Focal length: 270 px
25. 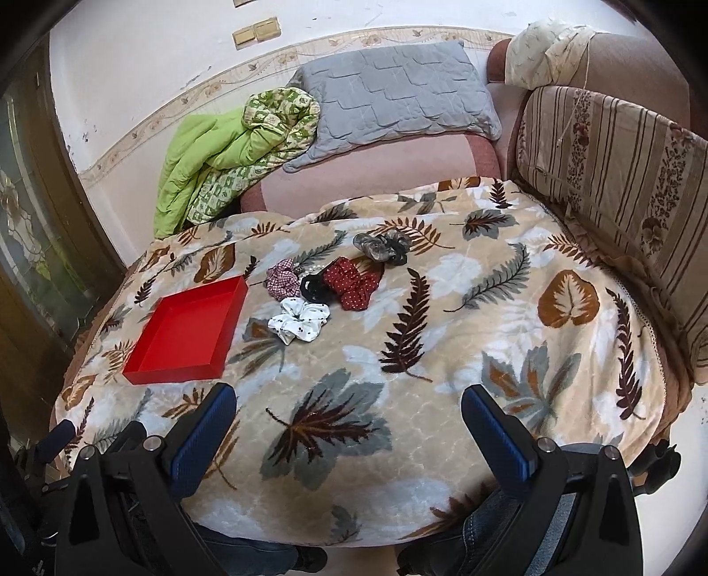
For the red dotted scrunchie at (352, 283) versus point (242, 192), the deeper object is point (242, 192).
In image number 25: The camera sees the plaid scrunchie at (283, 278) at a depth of 47.7cm.
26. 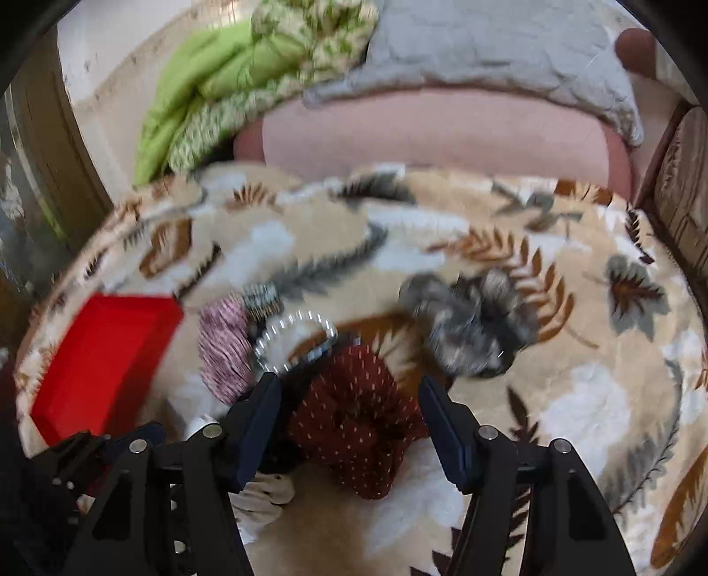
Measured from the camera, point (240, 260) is 32.4cm away.
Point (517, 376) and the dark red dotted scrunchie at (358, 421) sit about 13.1cm from each other.
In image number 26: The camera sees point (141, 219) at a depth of 45.9cm.
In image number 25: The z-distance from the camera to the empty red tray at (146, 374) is 37.5cm.
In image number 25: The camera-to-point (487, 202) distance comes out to 58.8cm.
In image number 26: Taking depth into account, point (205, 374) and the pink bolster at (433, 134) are 42.6cm apart.
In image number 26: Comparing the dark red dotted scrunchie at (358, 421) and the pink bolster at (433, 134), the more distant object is the pink bolster.
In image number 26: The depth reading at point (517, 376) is 17.8cm.
